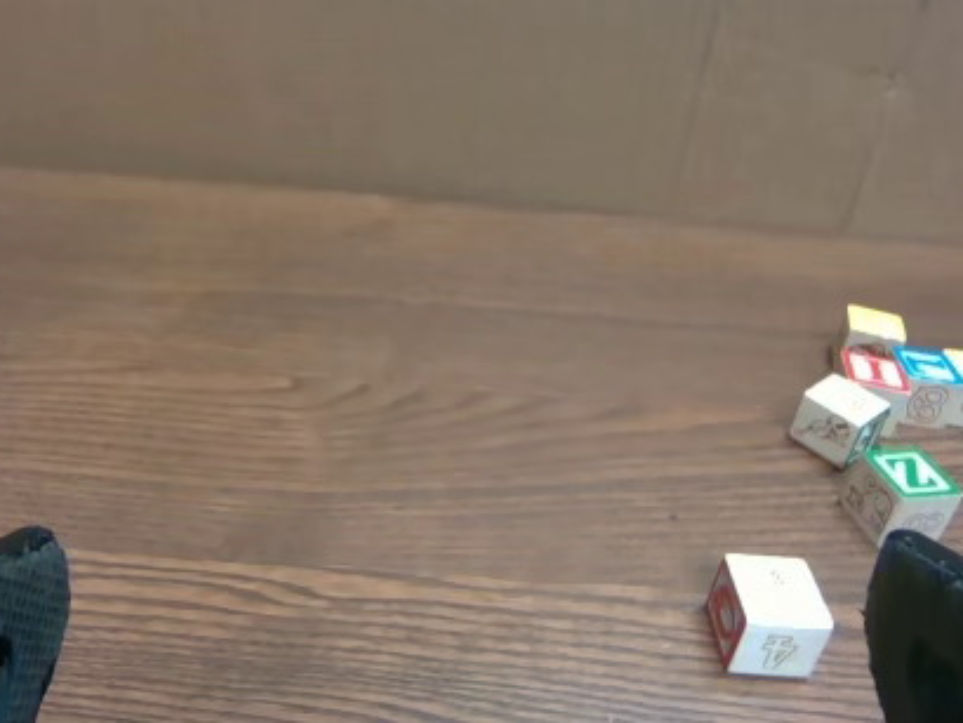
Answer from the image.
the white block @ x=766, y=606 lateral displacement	Right: 4 inches
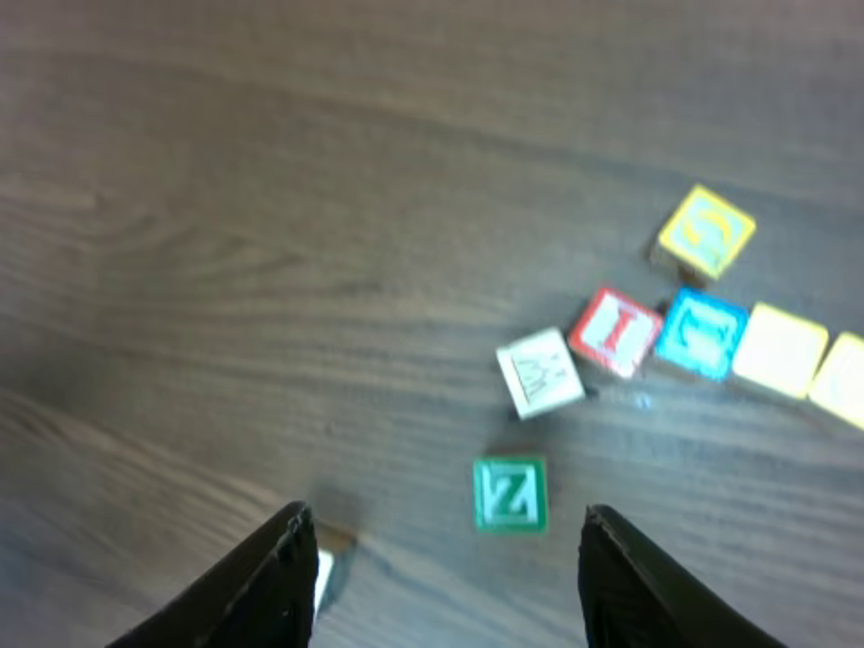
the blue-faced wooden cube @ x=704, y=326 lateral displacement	Right: 4 inches
